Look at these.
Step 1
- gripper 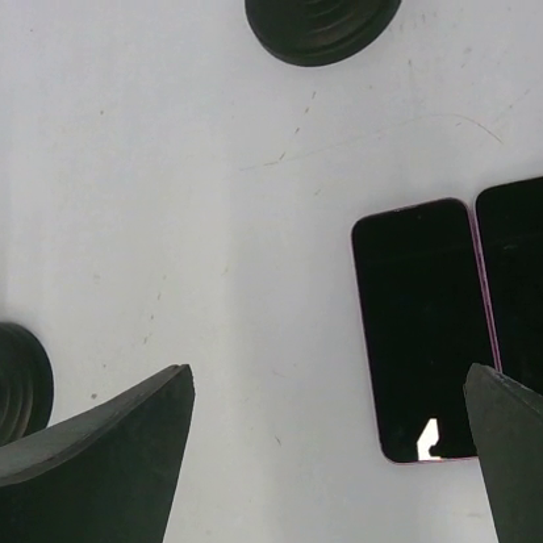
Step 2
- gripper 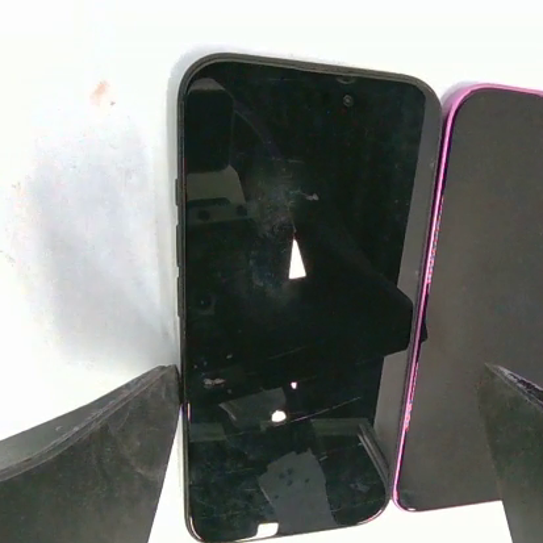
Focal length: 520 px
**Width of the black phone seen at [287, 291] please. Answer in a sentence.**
My estimate is 7.0 centimetres.

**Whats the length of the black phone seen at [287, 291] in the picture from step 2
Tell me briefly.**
close to 14.7 centimetres

